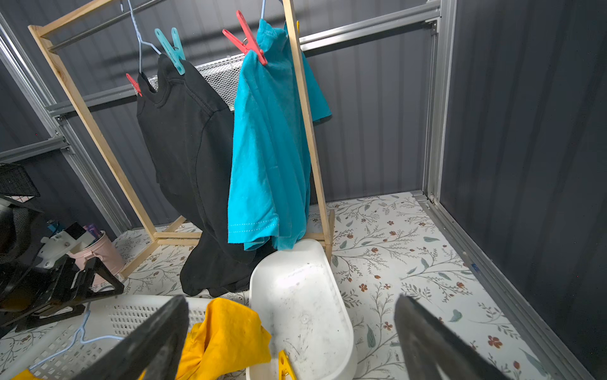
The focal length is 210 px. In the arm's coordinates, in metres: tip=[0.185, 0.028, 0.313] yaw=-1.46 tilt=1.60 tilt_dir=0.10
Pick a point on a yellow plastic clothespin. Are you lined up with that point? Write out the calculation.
Yellow plastic clothespin: at (283, 357)
Going straight down, the gripper lands: below the picture
Gap right in the picture ≈ -0.083 m
Gap up in the picture ≈ 0.144 m
Picture right, in the arm's axes = (cos(yaw), sin(yaw)) = (cos(-1.46), sin(-1.46)) = (0.111, -0.994)
Picture up, in the arm's axes = (-sin(yaw), cos(yaw)) = (0.994, 0.111)
Move = gap right * picture right + gap up * picture up = -0.083 * (0.111, -0.994) + 0.144 * (0.994, 0.111) = (0.134, 0.098) m
New position = tip + move = (0.185, 0.028) + (0.134, 0.098) = (0.319, 0.126) m
Distance to move = sqrt(0.134^2 + 0.098^2) = 0.166 m
Lined up (within 0.02 m)? 0.166 >= 0.02, so no
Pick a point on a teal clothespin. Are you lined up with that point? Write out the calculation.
Teal clothespin: at (175, 54)
Going straight down, the gripper lands: below the picture
Gap right in the picture ≈ -0.146 m
Gap up in the picture ≈ 0.293 m
Picture right, in the arm's axes = (cos(yaw), sin(yaw)) = (cos(-1.46), sin(-1.46)) = (0.111, -0.994)
Picture up, in the arm's axes = (-sin(yaw), cos(yaw)) = (0.994, 0.111)
Move = gap right * picture right + gap up * picture up = -0.146 * (0.111, -0.994) + 0.293 * (0.994, 0.111) = (0.275, 0.178) m
New position = tip + move = (0.185, 0.028) + (0.275, 0.178) = (0.460, 0.206) m
Distance to move = sqrt(0.275^2 + 0.178^2) = 0.328 m
Lined up (within 0.02 m)? 0.328 >= 0.02, so no
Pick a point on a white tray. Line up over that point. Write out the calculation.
White tray: at (296, 300)
Going straight down, the gripper lands: below the picture
Gap right in the picture ≈ -0.063 m
Gap up in the picture ≈ 0.245 m
Picture right, in the arm's axes = (cos(yaw), sin(yaw)) = (cos(-1.46), sin(-1.46)) = (0.111, -0.994)
Picture up, in the arm's axes = (-sin(yaw), cos(yaw)) = (0.994, 0.111)
Move = gap right * picture right + gap up * picture up = -0.063 * (0.111, -0.994) + 0.245 * (0.994, 0.111) = (0.237, 0.090) m
New position = tip + move = (0.185, 0.028) + (0.237, 0.090) = (0.422, 0.118) m
Distance to move = sqrt(0.237^2 + 0.090^2) = 0.254 m
Lined up before moving (within 0.02 m)? 0.254 >= 0.02, so no
